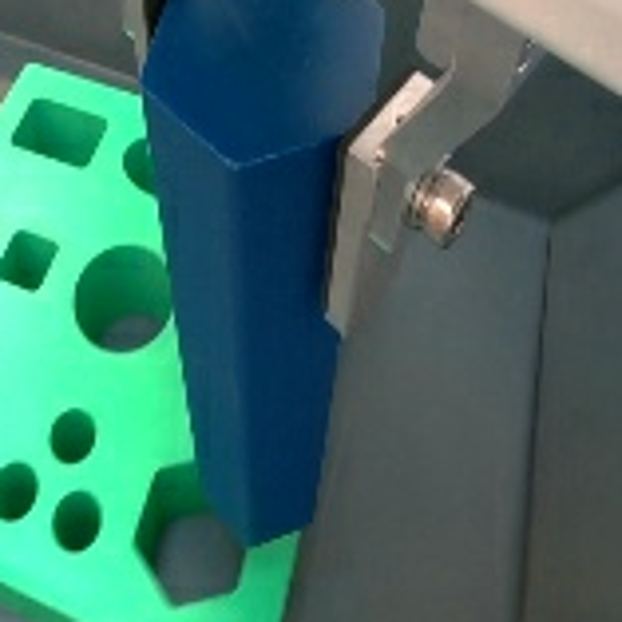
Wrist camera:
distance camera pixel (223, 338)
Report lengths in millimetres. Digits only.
143
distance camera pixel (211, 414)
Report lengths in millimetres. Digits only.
177
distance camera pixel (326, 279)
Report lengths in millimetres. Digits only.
133
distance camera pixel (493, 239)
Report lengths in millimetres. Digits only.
423
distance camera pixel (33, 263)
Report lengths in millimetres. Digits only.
335
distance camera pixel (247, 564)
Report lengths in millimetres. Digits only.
258
